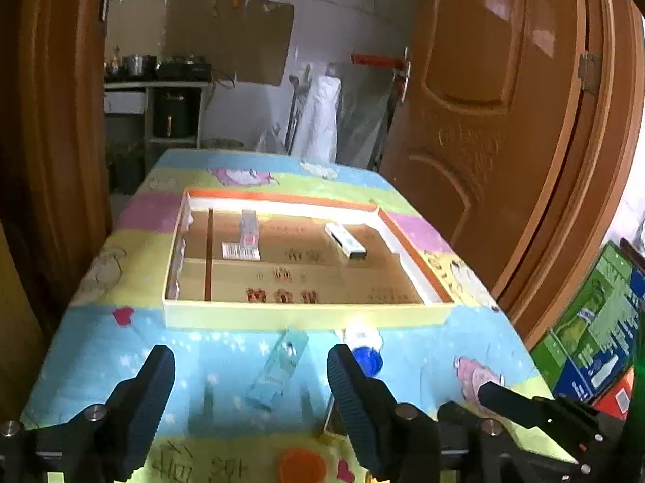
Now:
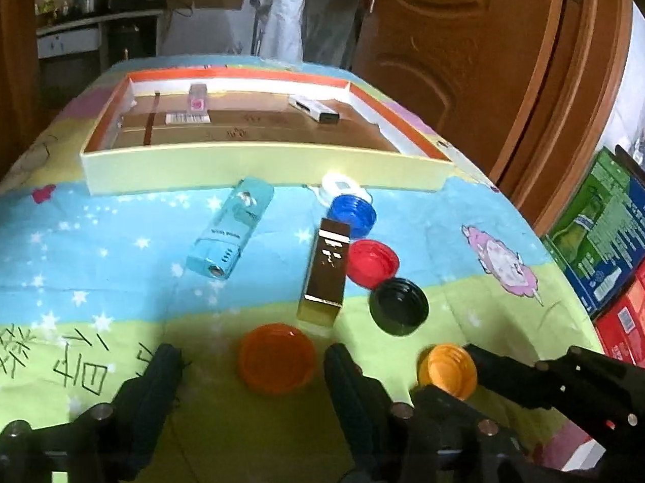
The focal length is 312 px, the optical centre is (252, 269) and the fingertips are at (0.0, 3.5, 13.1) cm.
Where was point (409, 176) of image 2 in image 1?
[417, 319]
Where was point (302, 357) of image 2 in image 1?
[318, 470]
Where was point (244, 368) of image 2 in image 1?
[281, 474]
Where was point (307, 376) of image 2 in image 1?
[320, 481]
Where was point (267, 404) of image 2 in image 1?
out of view
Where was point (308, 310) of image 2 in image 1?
[325, 437]
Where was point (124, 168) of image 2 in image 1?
[196, 314]
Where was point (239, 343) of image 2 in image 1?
[279, 458]
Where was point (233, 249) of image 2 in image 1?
[278, 392]
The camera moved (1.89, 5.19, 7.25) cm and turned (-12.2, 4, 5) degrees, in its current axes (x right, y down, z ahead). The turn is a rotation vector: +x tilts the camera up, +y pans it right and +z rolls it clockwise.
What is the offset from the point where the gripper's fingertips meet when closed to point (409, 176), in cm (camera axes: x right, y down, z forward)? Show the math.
Match in image 1: (417, 319)
Lens distortion: too large to triangulate
Depth by eye ≈ 22.9 cm
Right of the camera ≈ 13.1 cm
Down from the camera ≈ -7.7 cm
Offset = (right, down, depth) - fingertips = (13.1, -7.7, 22.9) - (0.0, 3.5, 13.1) = (13.1, -11.2, 9.8) cm
Is that point where the fingertips would close? no
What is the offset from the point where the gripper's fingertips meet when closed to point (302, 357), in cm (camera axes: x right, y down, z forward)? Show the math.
Match in image 1: (318, 470)
Lens distortion: too large to triangulate
Depth by eye ≈ 12.2 cm
Right of the camera ≈ 2.0 cm
Down from the camera ≈ 3.6 cm
Offset = (right, down, depth) - fingertips = (2.0, 3.6, 12.2) - (0.0, 3.5, 13.1) = (2.0, 0.1, -0.9) cm
Is that point where the fingertips would close? maybe
